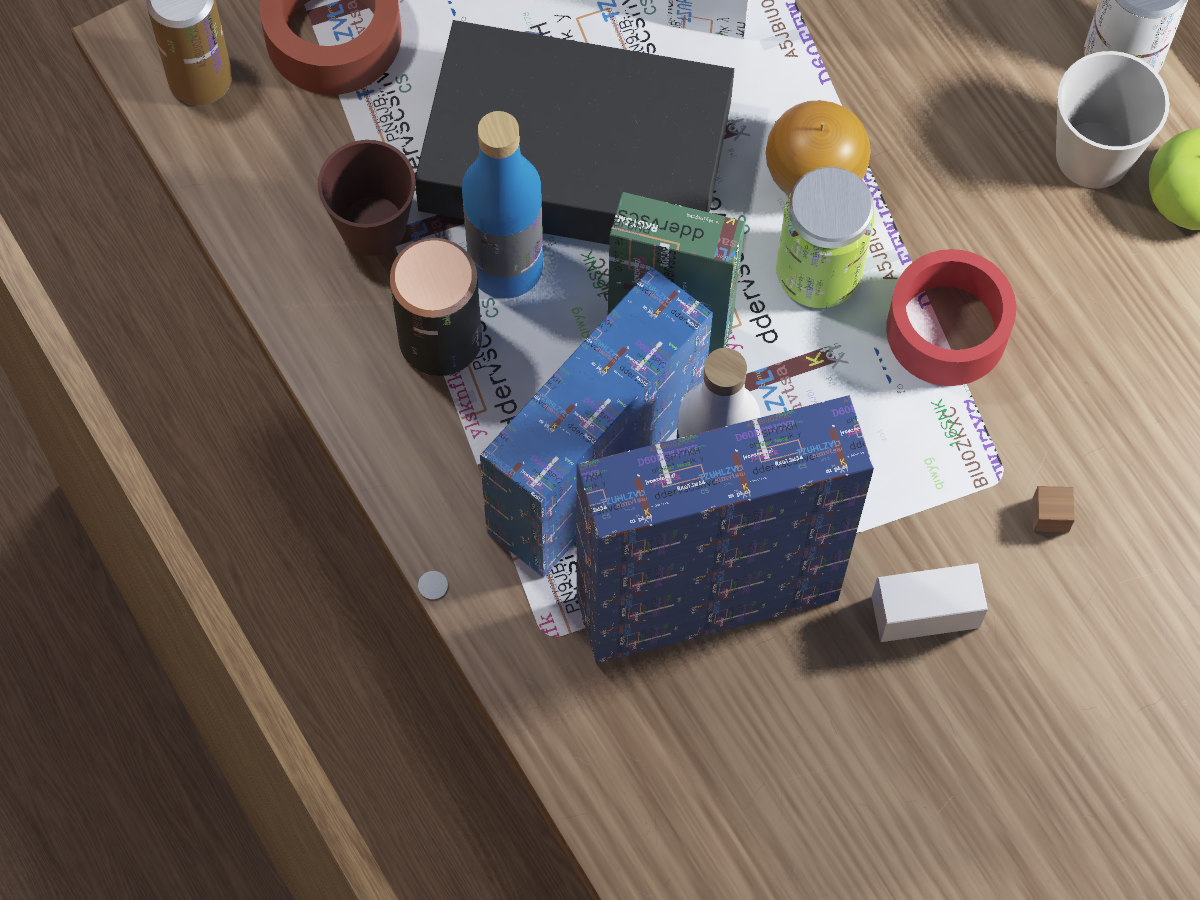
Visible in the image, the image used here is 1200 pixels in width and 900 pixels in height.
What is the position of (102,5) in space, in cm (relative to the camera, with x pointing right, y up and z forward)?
(-58.8, 52.5, 335.3)

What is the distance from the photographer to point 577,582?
2136 millimetres

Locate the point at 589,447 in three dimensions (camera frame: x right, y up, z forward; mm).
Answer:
(-8, 2, 2041)

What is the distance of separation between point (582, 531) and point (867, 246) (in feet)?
1.208

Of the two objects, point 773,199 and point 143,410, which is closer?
point 773,199

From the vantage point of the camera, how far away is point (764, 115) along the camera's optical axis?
232.7 centimetres

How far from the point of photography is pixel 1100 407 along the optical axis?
223.6 centimetres

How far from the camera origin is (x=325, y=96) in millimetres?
2331

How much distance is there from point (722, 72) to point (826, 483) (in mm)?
490

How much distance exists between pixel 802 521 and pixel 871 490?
0.246 metres

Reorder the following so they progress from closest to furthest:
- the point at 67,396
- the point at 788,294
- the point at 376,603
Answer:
the point at 67,396 → the point at 788,294 → the point at 376,603

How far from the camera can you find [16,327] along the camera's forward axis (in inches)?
78.67

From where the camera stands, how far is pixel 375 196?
229.3cm

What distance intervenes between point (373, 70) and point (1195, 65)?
1.354 metres

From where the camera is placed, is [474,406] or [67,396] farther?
[474,406]

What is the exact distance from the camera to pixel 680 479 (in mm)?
1906

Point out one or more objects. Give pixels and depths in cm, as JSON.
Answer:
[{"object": "box", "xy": [593, 416], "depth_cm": 205.0}]

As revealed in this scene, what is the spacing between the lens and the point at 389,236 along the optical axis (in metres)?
2.242
